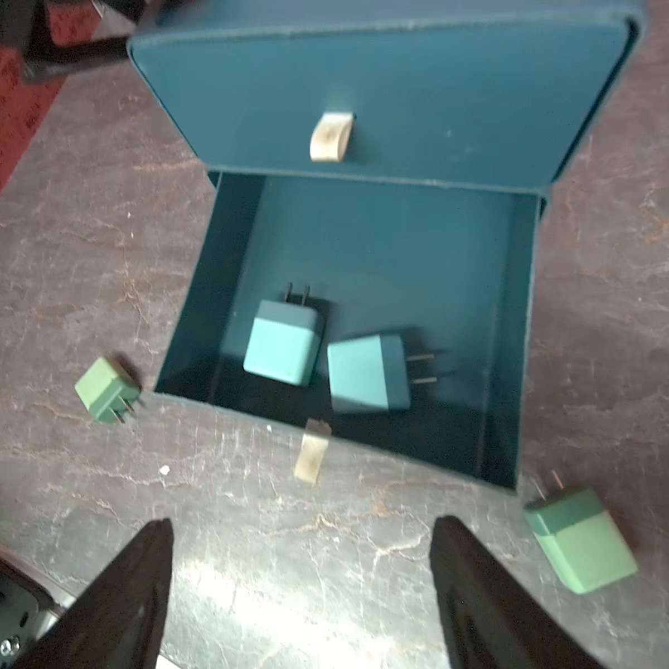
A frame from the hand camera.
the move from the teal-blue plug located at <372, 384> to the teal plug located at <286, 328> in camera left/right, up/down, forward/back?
Left by 4.9 cm / up by 2.9 cm / forward by 2.5 cm
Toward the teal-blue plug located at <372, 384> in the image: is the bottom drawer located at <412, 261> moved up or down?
Down
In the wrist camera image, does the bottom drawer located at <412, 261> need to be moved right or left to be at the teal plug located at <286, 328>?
Left
